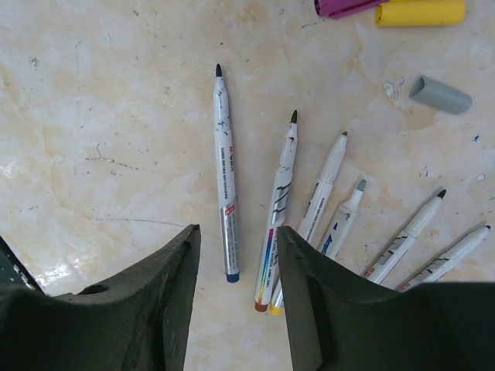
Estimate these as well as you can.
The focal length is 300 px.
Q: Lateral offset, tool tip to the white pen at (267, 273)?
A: 0.017 meters to the right.
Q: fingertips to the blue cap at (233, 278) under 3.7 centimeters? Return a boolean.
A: False
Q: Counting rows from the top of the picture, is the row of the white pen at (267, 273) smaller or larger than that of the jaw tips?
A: Larger.
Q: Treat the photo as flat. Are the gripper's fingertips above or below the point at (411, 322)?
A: Above.
